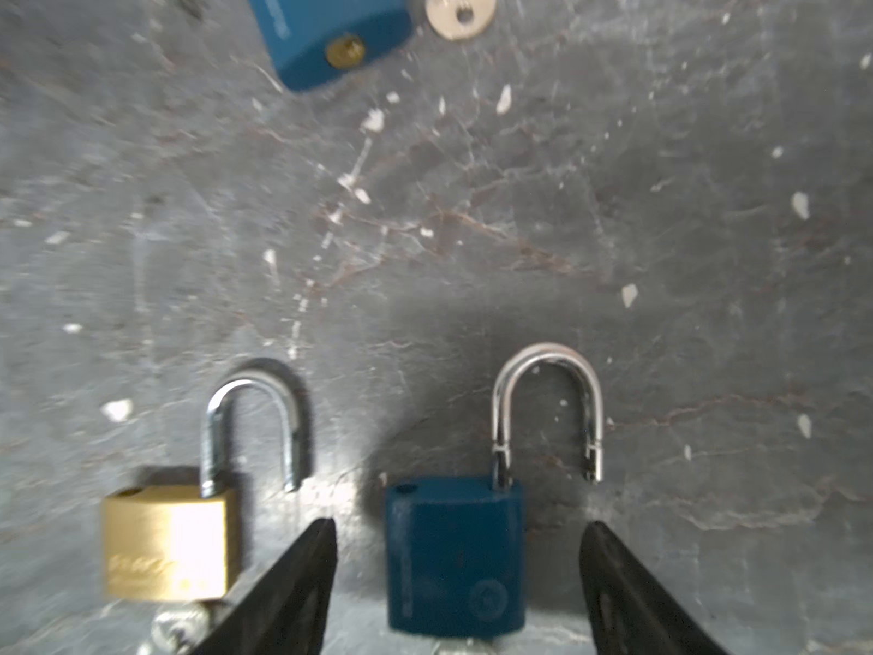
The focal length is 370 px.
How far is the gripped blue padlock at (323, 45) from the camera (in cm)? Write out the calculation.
Physical size ≈ 3.3 cm
Opposite edges: (266, 45), (398, 45)
Size in the image = 398 − 266 = 132 px
Distance from the camera = focal length × physical size / size in the image = 370 × 3.3 / 132 = 9.2 cm
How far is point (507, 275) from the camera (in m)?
0.104
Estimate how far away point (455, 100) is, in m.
0.103
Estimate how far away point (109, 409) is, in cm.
11.2
